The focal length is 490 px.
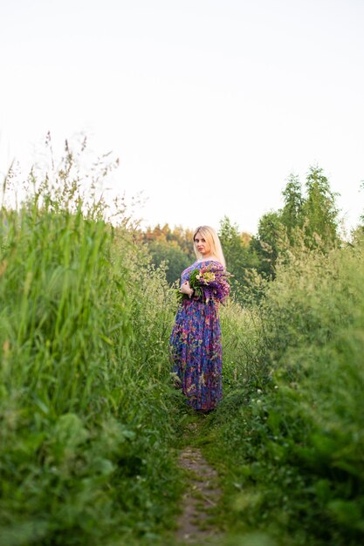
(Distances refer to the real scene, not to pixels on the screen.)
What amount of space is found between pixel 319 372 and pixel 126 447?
3.84 ft

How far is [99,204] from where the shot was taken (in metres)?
3.66

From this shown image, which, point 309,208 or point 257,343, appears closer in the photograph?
point 257,343

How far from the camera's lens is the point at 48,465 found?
217 cm

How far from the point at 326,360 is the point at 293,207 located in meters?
24.1

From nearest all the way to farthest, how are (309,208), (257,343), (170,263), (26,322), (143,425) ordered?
1. (26,322)
2. (143,425)
3. (257,343)
4. (309,208)
5. (170,263)

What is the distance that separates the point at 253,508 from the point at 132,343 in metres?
1.63

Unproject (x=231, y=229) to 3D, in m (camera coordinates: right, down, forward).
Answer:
(3.43, -2.98, 33.75)

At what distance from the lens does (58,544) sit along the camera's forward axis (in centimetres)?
192

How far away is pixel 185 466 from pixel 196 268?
241 centimetres

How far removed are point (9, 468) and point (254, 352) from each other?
2.84 meters

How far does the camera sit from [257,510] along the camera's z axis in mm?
2371

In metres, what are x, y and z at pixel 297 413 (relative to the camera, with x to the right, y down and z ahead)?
(0.68, 0.84, 2.90)

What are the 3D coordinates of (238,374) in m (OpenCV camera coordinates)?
(0.63, 1.12, 5.40)

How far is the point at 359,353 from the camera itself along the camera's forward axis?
7.37ft

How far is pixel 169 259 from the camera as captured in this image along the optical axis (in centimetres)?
5844

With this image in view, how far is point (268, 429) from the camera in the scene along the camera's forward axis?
10.5 ft

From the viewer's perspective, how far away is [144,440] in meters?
3.02

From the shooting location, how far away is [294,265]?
4090 mm

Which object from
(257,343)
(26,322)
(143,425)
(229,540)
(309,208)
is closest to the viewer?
(229,540)

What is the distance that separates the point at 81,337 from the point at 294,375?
1506 millimetres

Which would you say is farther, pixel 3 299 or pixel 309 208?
pixel 309 208
